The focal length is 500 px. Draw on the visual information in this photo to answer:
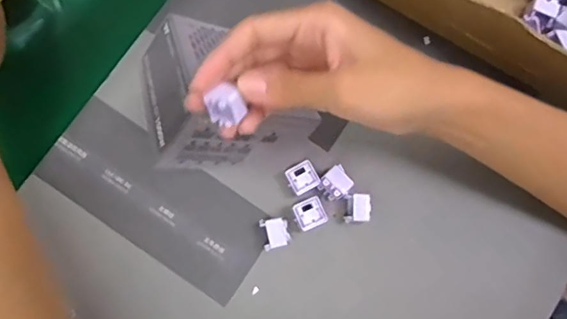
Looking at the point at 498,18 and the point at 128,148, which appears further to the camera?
the point at 128,148

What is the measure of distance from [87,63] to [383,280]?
33.5cm

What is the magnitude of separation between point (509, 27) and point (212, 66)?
201mm

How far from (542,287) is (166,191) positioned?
0.921 ft

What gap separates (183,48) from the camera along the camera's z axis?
0.380 metres

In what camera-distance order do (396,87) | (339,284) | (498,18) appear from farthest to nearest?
(339,284) → (498,18) → (396,87)

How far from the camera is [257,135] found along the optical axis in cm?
37.3

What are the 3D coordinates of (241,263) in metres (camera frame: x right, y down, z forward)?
(-0.030, 0.074, 0.359)

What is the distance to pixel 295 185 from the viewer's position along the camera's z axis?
0.352 meters

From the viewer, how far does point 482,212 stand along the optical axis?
14.37 inches

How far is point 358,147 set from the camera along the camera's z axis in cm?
36.8

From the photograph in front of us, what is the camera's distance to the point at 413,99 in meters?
0.271

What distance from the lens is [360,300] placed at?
357 millimetres

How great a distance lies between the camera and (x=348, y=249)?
362 mm

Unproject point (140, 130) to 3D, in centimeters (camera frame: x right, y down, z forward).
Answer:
(-10.6, -2.2, 36.8)

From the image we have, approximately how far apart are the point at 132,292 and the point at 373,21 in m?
0.278

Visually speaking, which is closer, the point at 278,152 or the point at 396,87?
the point at 396,87

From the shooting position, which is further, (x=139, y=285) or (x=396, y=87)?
(x=139, y=285)

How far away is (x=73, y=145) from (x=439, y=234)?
0.274 m

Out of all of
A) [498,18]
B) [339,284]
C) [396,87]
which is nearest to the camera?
[396,87]

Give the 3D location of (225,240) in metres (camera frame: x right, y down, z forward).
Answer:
(-0.041, 0.059, 0.360)

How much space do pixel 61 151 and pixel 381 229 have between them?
24.1cm

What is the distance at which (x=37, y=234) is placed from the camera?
13.93 inches
